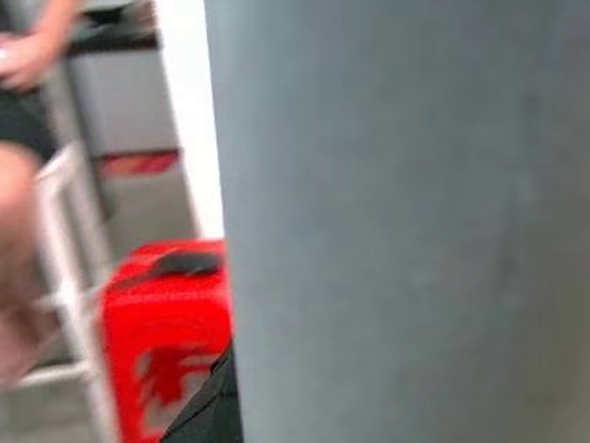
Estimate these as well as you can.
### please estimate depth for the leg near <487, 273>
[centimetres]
4.4 cm

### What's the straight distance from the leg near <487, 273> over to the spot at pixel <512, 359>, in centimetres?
0.8 cm

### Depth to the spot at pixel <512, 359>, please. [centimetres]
4.6 cm

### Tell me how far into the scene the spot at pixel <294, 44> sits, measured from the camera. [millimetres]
45 mm

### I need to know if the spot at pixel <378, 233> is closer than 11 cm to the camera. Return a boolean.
True

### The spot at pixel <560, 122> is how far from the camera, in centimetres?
3.9 cm

